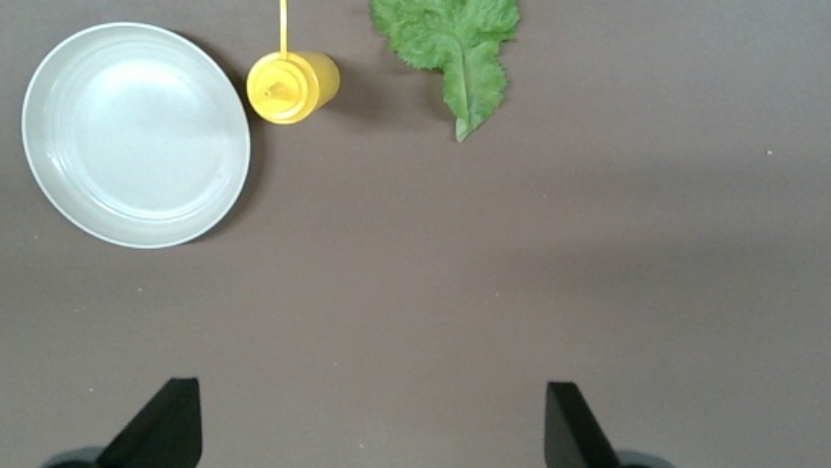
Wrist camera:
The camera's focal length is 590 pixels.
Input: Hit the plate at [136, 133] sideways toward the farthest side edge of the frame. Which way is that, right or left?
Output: Right.
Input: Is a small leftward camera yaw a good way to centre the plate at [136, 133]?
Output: Yes.
